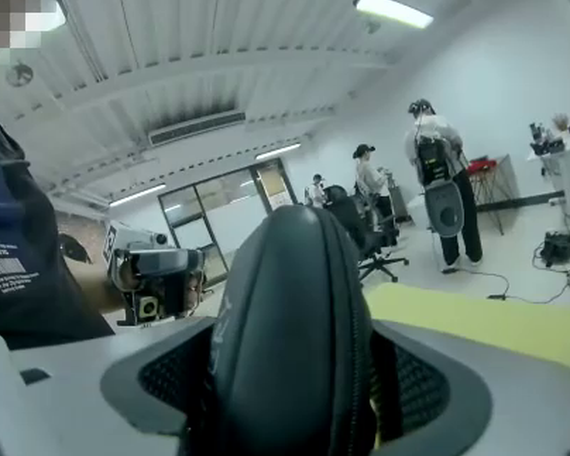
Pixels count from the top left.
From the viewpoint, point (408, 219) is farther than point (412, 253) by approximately 5.0 feet.
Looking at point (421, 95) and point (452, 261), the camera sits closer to point (452, 261).
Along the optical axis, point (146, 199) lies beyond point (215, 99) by 6.3 feet.
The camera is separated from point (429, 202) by 5.4 feet.
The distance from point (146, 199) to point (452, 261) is 19.3 feet.
